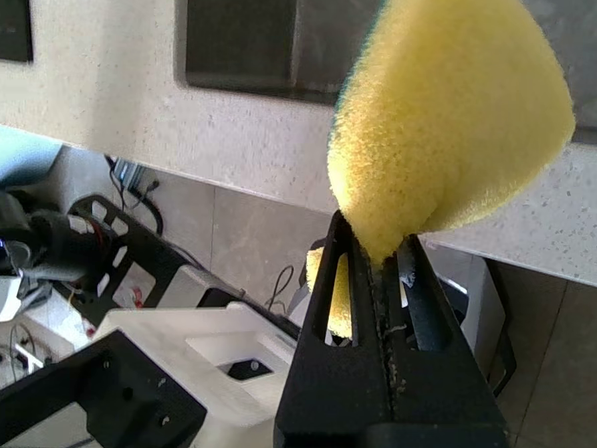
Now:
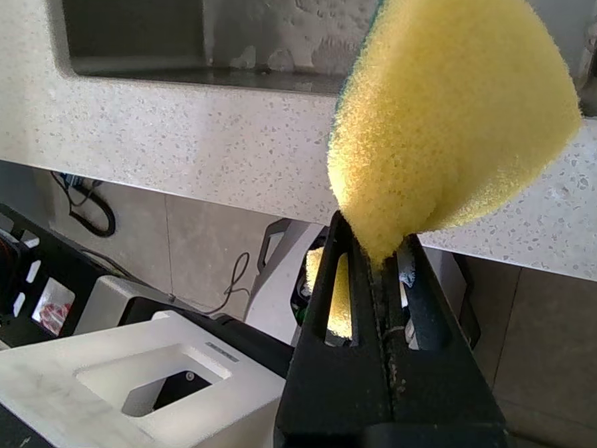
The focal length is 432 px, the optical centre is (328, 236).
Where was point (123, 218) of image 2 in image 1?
[171, 224]
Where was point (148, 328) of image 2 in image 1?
[227, 314]
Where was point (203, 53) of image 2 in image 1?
[289, 76]
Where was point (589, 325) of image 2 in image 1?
out of view
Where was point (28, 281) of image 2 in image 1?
[114, 264]
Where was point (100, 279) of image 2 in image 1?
[181, 268]
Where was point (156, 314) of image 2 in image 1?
[231, 304]
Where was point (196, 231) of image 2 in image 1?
[239, 241]
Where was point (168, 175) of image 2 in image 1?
[263, 179]
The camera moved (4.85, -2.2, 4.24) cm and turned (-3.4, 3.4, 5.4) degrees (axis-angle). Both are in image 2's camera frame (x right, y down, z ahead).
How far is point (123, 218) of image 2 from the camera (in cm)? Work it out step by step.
Match in image 1: (171, 224)
Lens distortion: small
Corrected for the turn = (171, 224) rotated by (3.4, -3.4, -5.4) degrees = (139, 214)
Disparity in x = 139 - 123 = 16 px
Pixels from centre = 139 - 328 = -189 px
Depth = (focal length * move right - pixels from centre * move ahead) / disparity = (432 * 4.85 - (-189) * 4.24) / 16 = (2095.2 - (-801.36)) / 16 = 2896.56 / 16 = 181.0 cm
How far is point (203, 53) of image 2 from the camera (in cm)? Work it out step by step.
Match in image 1: (289, 76)
Lens distortion: small
Corrected for the turn = (289, 76) rotated by (3.4, -3.4, -5.4) degrees = (245, 51)
Disparity in x = 245 - 203 = 42 px
Pixels from centre = 245 - 328 = -83 px
Depth = (focal length * move right - pixels from centre * move ahead) / disparity = (432 * 4.85 - (-83) * 4.24) / 42 = (2095.2 - (-351.92)) / 42 = 2447.12 / 42 = 58.3 cm
